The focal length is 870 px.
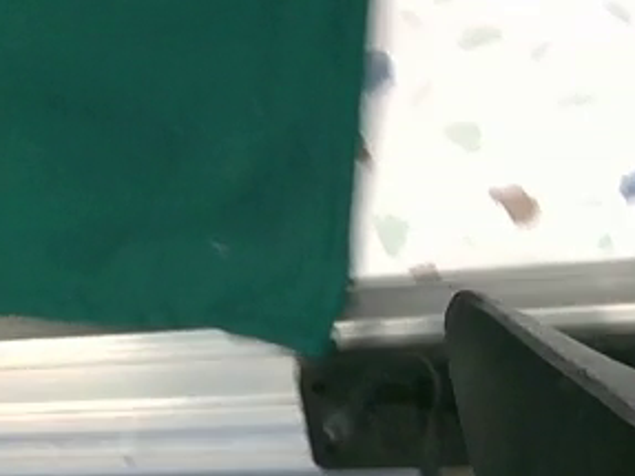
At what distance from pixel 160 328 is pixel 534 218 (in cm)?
14.9

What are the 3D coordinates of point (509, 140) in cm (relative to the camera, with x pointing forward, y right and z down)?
(29.3, 6.2, -3.2)

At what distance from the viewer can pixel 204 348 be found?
1.170ft

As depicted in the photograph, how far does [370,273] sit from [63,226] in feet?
0.378

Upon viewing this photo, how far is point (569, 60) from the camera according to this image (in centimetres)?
27.5

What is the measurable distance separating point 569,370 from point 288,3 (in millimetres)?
176

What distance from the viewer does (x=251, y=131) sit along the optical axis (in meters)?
0.286

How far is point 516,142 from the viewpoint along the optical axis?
0.294 m

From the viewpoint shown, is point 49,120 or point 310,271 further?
point 310,271

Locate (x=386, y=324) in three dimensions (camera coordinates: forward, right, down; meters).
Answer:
(0.347, 0.026, 0.033)

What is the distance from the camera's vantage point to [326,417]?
0.367m

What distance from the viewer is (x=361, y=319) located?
347mm

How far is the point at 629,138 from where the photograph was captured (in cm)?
29.2

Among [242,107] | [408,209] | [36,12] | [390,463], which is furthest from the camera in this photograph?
[390,463]

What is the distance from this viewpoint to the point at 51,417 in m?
0.386

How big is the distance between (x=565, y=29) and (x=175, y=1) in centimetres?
11.7

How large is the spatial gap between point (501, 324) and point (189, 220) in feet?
0.642

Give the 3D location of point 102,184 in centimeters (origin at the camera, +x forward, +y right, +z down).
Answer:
(30.0, -7.5, -1.9)

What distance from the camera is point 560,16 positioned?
0.871 ft

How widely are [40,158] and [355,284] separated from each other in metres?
0.126

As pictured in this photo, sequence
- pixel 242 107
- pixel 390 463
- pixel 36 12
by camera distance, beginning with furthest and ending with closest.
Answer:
1. pixel 390 463
2. pixel 242 107
3. pixel 36 12

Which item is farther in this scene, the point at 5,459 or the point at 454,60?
the point at 5,459

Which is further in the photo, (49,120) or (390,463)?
(390,463)
